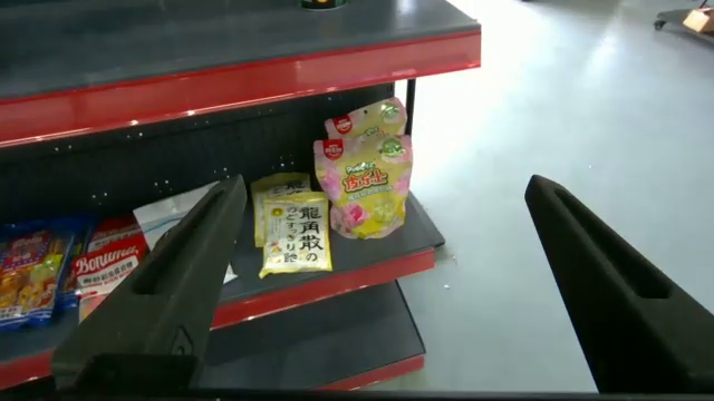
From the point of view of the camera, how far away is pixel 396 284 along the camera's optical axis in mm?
1141

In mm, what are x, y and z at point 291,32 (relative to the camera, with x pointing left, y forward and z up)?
(72, 400, 184)

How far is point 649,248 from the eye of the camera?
1.48 meters

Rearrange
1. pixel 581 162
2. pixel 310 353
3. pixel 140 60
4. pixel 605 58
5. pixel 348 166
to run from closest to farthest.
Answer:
pixel 140 60, pixel 348 166, pixel 310 353, pixel 581 162, pixel 605 58

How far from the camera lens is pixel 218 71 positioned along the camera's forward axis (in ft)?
1.14

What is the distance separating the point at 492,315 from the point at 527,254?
328mm

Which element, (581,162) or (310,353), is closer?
(310,353)

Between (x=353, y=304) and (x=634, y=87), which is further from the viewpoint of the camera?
(x=634, y=87)

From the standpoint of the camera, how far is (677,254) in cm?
146.9

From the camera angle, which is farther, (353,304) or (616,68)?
(616,68)

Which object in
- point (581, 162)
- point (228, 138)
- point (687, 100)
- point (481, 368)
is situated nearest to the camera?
point (228, 138)

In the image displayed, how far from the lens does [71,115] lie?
33.0 cm

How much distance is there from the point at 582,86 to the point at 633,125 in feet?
1.30

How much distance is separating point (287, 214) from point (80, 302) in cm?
38.1

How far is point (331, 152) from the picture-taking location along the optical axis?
646 mm

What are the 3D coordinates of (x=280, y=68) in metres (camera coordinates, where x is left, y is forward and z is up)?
(0.077, 0.363, 0.131)

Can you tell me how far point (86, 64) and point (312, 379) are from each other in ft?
2.85

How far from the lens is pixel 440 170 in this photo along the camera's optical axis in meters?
1.79

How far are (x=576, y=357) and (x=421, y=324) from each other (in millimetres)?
497

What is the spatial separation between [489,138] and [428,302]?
1.04 metres

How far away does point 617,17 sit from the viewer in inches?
115.93

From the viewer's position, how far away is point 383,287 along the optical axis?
3.705ft

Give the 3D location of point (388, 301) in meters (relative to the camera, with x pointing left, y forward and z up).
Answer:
(-0.093, 1.107, -0.302)
